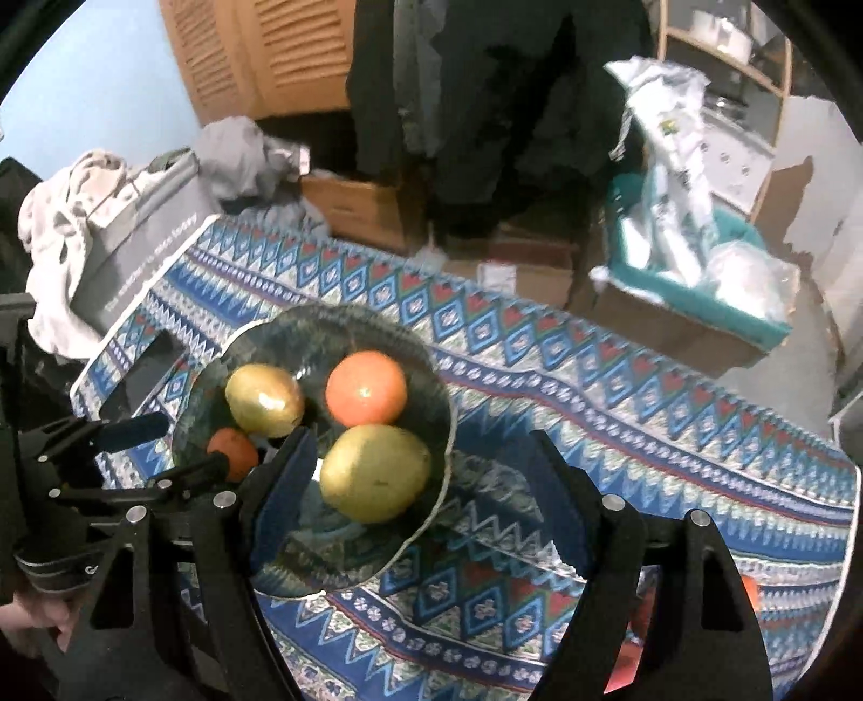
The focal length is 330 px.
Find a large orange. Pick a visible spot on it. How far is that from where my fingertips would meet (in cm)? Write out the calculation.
Where the fingertips would meet: pixel (420, 440), depth ≈ 12.9 cm
Large orange: pixel (367, 387), depth ≈ 23.5 cm
Forward = object depth - fingertip depth = 23.5 - 12.9 = 10.6 cm
Right of the fingertips ≈ -3.7 cm
Down from the fingertips ≈ -0.8 cm
Distance = √(forward² + right² + down²) = √(10.6² + (-3.7)² + (-0.8)²) = 11.3 cm
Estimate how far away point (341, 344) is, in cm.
28.2
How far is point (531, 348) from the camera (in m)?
0.270
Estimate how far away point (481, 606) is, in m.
0.168
